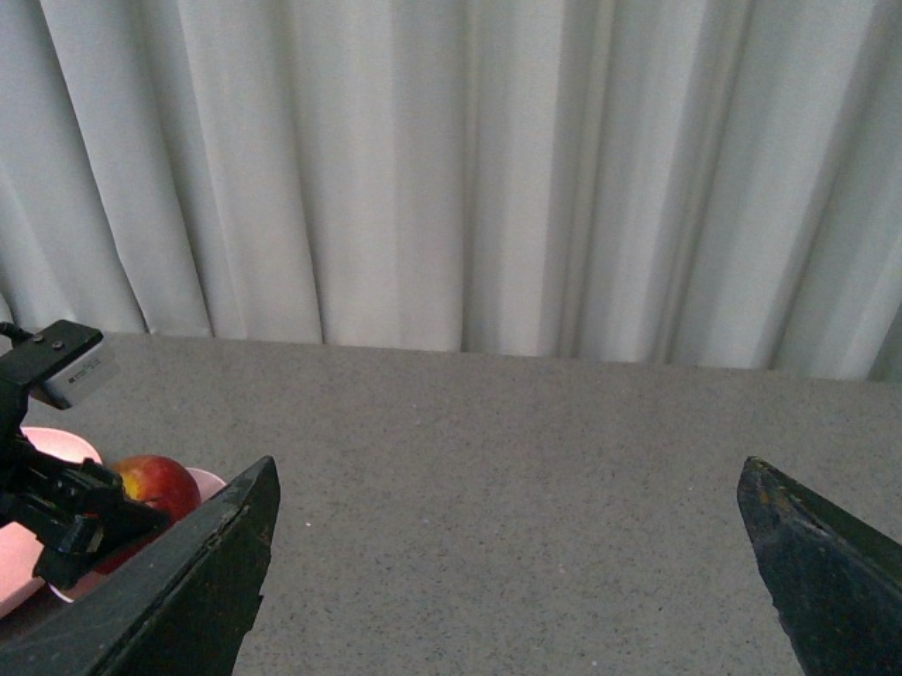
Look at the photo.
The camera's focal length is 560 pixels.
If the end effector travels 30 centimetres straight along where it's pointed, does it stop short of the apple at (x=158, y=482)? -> nope
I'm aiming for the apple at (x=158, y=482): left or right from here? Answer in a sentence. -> Measured against the claw, the apple at (x=158, y=482) lies left.
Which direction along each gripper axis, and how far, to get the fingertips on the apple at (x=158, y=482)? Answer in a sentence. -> In the end effector's own frame, reaching the apple at (x=158, y=482) takes a move of 20.5 centimetres to the left, 19.8 centimetres down and 20.1 centimetres forward.
